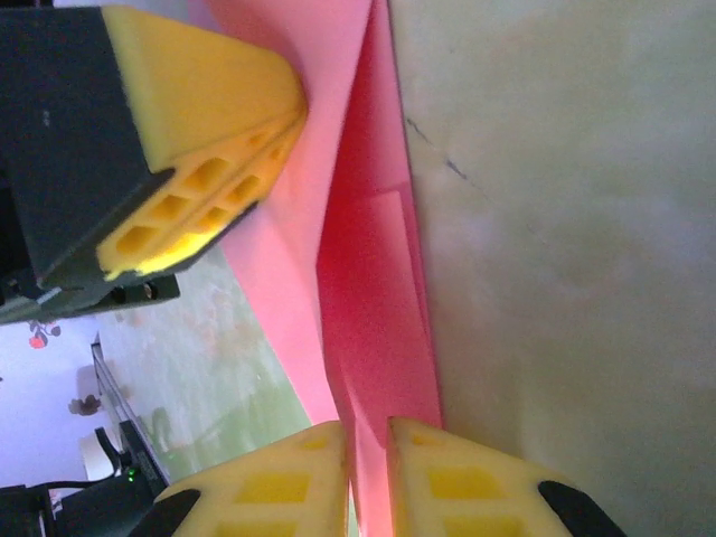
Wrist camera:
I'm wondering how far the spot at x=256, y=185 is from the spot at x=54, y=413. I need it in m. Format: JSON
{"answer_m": 0.67}
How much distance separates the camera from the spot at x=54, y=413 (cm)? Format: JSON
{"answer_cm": 60}
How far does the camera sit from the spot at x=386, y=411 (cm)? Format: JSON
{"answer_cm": 10}
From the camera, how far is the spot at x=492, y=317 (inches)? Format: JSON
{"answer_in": 3}
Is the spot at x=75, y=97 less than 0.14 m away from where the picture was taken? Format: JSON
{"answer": true}
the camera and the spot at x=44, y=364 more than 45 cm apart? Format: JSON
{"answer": true}
